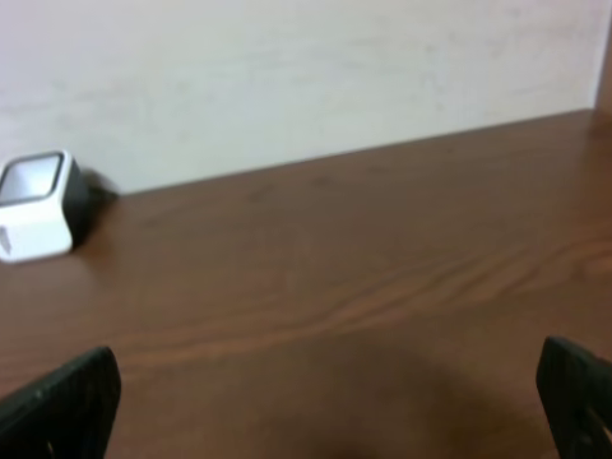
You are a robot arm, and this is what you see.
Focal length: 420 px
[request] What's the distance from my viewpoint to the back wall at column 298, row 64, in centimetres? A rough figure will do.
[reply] Roughly 52 cm.
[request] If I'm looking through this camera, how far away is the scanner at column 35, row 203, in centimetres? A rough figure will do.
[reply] Roughly 45 cm from the viewpoint.
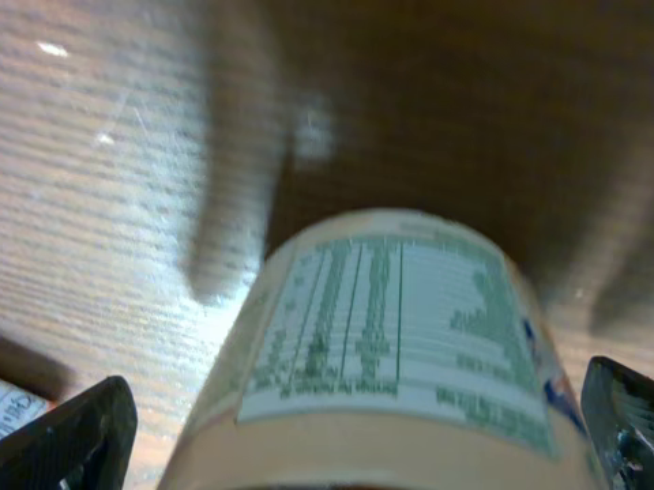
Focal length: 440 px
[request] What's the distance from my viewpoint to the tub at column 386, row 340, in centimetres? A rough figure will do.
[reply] Roughly 6 cm.
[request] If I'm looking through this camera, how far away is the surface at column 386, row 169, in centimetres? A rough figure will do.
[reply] Roughly 9 cm from the viewpoint.
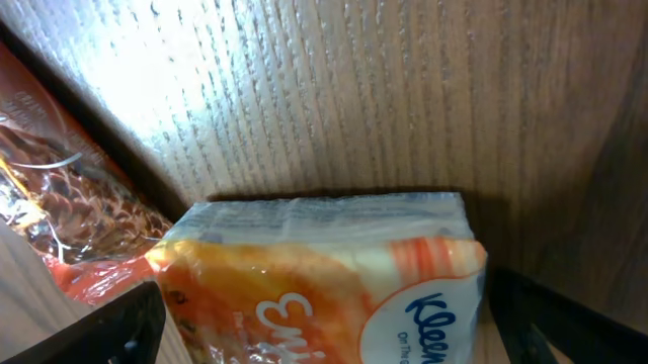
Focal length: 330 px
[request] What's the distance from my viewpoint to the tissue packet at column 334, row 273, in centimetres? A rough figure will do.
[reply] Roughly 7 cm.
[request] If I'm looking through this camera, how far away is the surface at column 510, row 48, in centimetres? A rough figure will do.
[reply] Roughly 7 cm from the viewpoint.
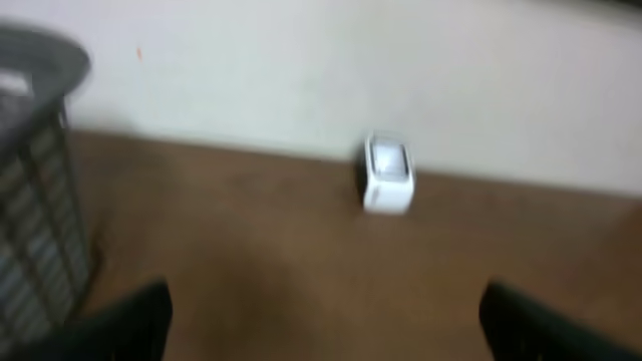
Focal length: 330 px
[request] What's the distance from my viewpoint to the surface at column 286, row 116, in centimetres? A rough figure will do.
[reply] Roughly 61 cm.
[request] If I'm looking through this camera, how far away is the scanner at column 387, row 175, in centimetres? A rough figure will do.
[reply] Roughly 58 cm from the viewpoint.
